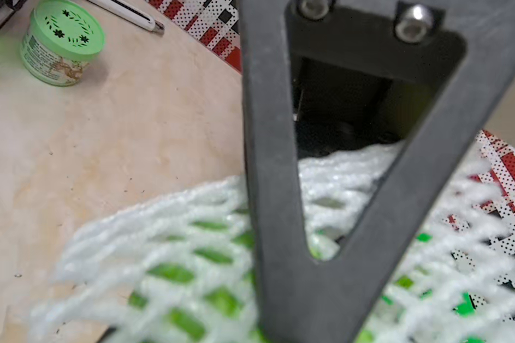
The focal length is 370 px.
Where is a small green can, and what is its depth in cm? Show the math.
Pixel: (63, 42)
Edge pixels: (33, 75), (82, 9)
Size in pixels = √((82 - 33)² + (75 - 9)²) = 82 px
True size ≈ 8.1 cm
Depth = focal length × true size / size in pixels = 370 × 8.1 / 82 = 36.5 cm
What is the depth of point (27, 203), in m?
0.300
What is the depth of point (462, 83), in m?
0.073
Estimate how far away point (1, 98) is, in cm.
33.1
